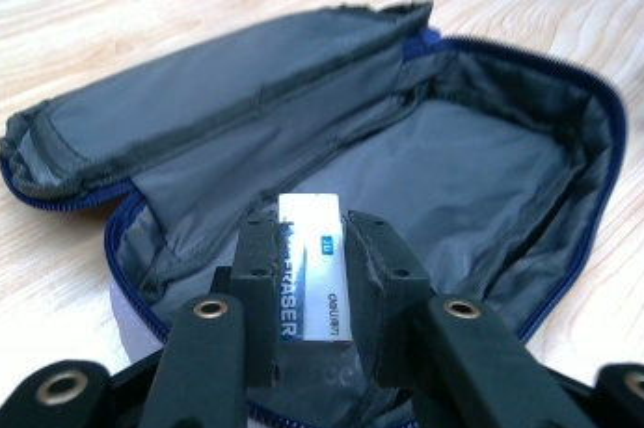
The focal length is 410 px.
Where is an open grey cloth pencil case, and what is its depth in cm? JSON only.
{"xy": [455, 177], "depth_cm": 19.2}
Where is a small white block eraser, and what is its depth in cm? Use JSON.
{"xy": [311, 270], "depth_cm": 10.0}
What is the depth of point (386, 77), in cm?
20.5
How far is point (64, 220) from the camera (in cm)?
17.7
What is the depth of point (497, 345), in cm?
6.1
